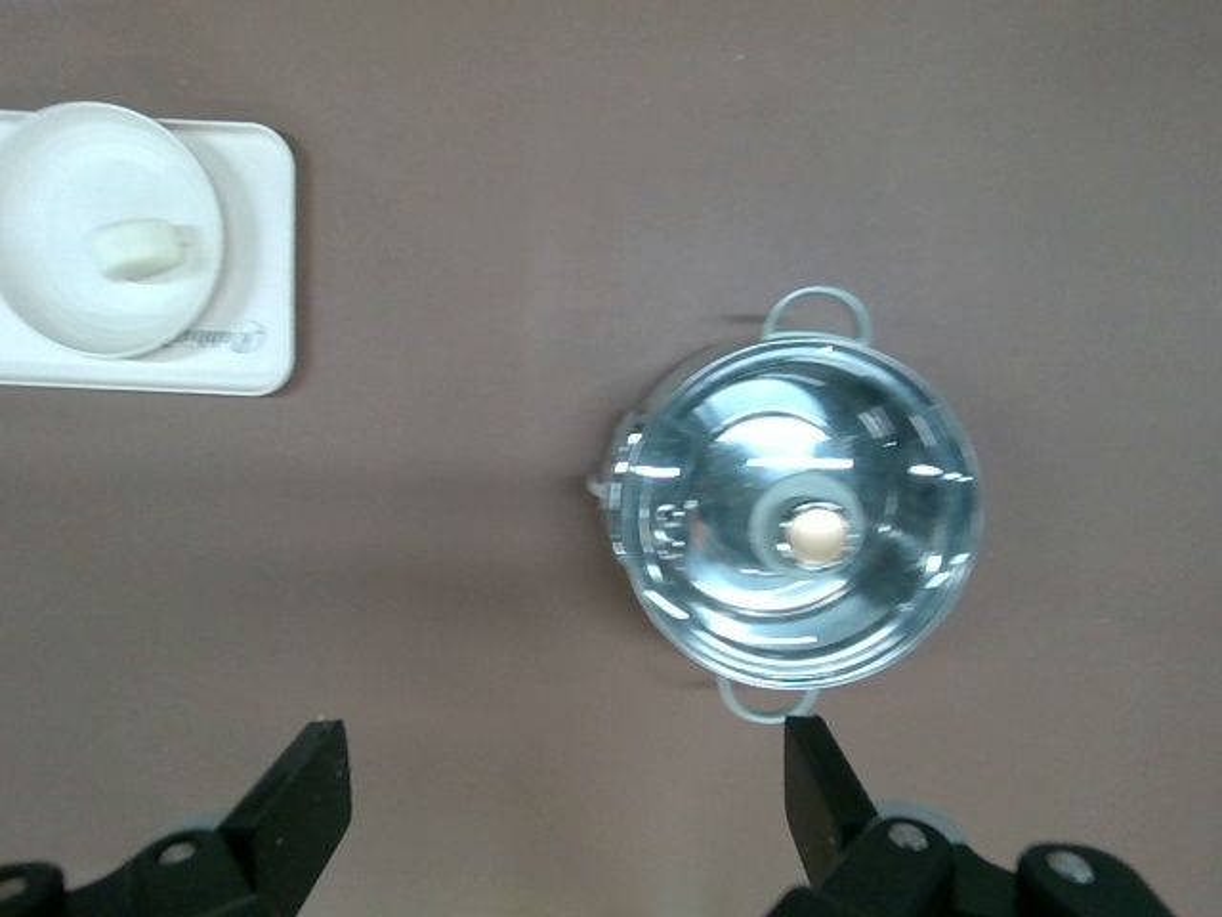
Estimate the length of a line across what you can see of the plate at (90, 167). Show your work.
Real span ≈ 20.1 cm
Opposite edges: (111, 106), (111, 356)
Span in the image = 356 - 106 = 250 px
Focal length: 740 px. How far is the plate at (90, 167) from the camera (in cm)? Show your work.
Distance = focal length * real span / span in the image = 740 * 20.1 / 250 = 59.5 cm
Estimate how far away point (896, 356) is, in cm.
61.6
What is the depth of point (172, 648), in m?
0.650
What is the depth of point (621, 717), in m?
0.653
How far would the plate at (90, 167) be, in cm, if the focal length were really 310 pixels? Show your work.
Distance = focal length * real span / span in the image = 310 * 20.1 / 250 = 24.9 cm
